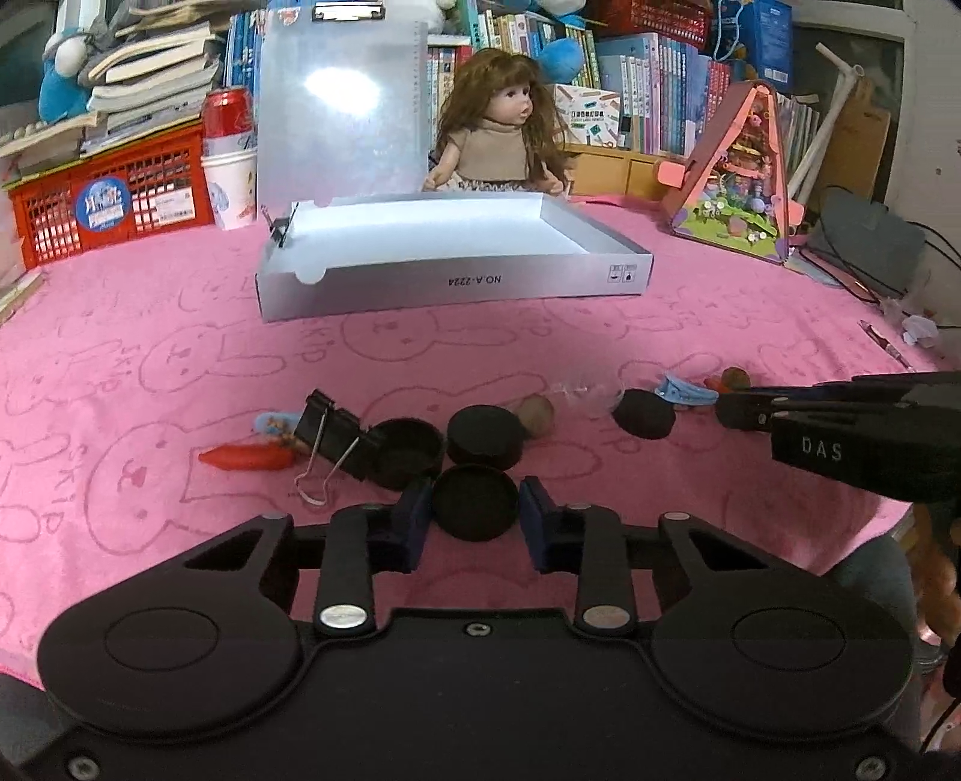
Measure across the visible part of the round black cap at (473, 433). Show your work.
Real span ≈ 3.2 cm
Endpoints: (447, 430), (523, 441)
Span in pixels = √((523 − 447)² + (441 − 430)²) = 77 px
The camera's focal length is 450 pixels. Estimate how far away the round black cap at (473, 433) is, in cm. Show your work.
Distance from the camera = focal length × real span / span in pixels = 450 × 3.2 / 77 = 18.7 cm
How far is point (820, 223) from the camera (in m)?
0.571
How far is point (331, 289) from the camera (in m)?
0.273
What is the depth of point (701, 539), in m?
0.081
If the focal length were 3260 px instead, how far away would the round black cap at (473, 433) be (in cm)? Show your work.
Distance from the camera = focal length × real span / span in pixels = 3260 × 3.2 / 77 = 135.5 cm
